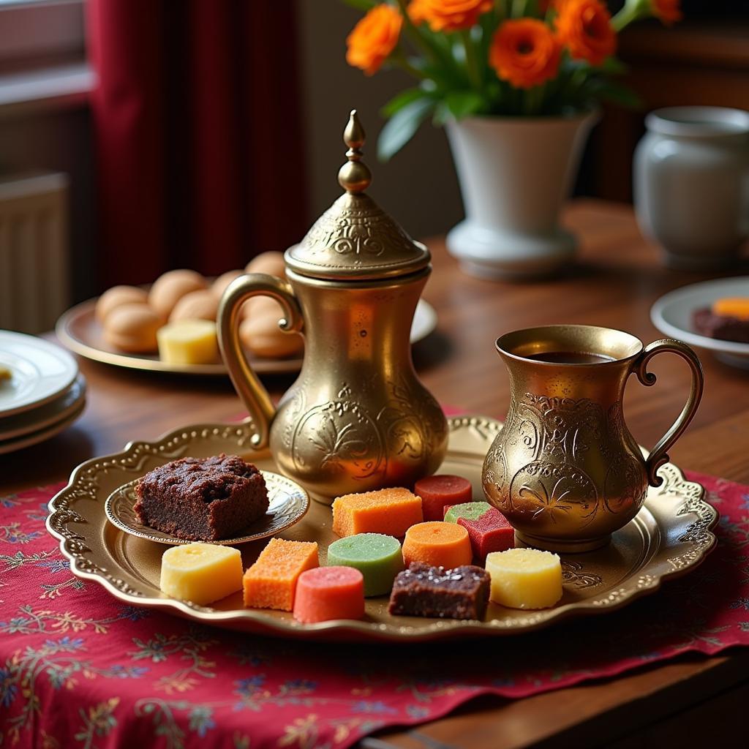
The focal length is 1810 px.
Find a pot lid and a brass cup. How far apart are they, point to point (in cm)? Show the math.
Pot lid: at (355, 229), depth ≈ 113.8 cm
Brass cup: at (576, 435), depth ≈ 108.2 cm
Offset across the image ≈ 18.4 cm
Depth offset = 113.8 - 108.2 = 5.6 cm
Total distance = √(offset across the image² + depth offset²) = √(18.4² + 5.6²) = 19.2 cm
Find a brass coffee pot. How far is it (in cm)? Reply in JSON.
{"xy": [344, 349], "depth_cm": 116.4}
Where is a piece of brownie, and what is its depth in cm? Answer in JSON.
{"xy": [202, 497], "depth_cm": 109.1}
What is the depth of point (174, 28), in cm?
239.7
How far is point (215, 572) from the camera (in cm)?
103.3
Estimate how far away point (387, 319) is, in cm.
115.8
